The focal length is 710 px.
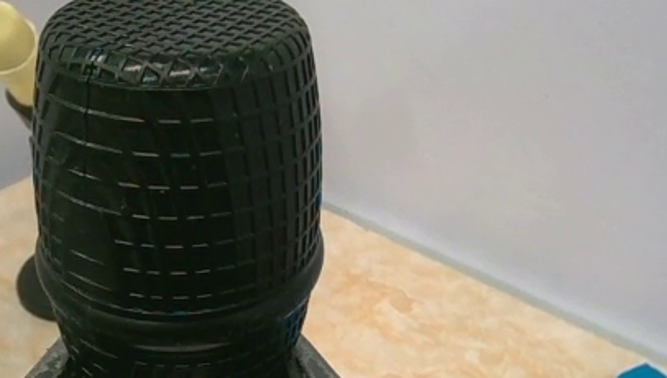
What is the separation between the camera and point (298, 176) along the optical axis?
0.100m

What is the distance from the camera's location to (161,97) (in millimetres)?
84

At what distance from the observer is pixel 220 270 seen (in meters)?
0.096

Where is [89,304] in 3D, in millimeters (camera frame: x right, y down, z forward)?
(-35, 16, 97)

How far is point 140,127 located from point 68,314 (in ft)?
0.112

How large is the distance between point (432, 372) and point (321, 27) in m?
0.382

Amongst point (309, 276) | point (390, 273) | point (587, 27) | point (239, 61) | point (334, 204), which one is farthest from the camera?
point (334, 204)

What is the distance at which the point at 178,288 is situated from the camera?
0.310ft

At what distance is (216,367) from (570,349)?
2.063 feet

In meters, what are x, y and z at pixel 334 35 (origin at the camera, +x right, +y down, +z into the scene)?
(-0.003, -0.162, 0.781)

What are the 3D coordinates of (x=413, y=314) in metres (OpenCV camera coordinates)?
(0.073, 0.121, 0.695)

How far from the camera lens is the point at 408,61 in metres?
0.745

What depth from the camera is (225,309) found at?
0.099m

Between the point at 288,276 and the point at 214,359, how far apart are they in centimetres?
1.6

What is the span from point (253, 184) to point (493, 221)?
689 millimetres

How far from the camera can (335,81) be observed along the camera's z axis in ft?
2.638

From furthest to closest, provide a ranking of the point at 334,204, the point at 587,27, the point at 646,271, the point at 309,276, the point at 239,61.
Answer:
the point at 334,204
the point at 646,271
the point at 587,27
the point at 309,276
the point at 239,61

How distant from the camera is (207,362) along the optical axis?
103 millimetres

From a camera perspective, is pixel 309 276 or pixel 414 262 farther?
pixel 414 262

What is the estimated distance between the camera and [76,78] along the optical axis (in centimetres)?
8.4

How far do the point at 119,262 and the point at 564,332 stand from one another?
66.2 centimetres

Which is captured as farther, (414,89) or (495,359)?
(414,89)

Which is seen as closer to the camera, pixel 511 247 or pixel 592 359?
pixel 592 359
